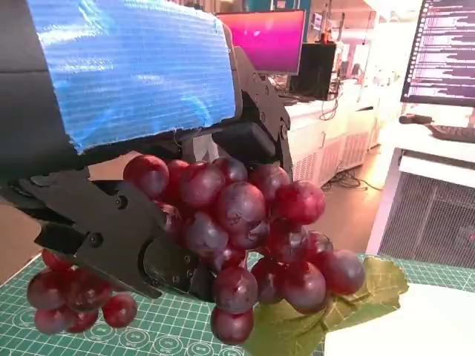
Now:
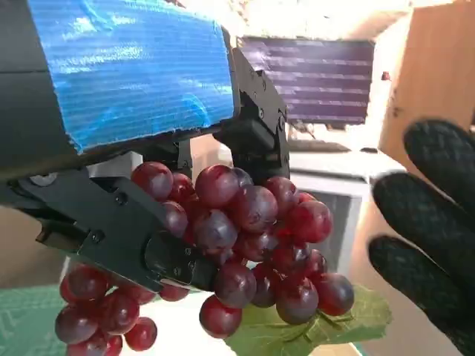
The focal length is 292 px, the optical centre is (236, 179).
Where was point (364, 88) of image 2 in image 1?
out of view
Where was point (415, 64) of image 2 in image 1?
out of view
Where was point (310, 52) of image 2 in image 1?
out of view
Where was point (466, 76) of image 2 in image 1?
out of view
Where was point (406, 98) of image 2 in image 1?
out of view
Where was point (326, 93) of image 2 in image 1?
out of view
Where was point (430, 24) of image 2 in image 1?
out of view
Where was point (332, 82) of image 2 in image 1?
out of view
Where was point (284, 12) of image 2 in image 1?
out of view
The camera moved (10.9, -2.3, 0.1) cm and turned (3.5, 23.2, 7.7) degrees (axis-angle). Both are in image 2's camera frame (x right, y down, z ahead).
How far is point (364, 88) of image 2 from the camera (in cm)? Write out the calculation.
In image 1: out of view, so can't triangulate
Depth by eye: about 121.0 cm
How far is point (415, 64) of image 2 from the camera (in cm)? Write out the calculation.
In image 1: out of view, so can't triangulate
Depth by eye: about 343.6 cm
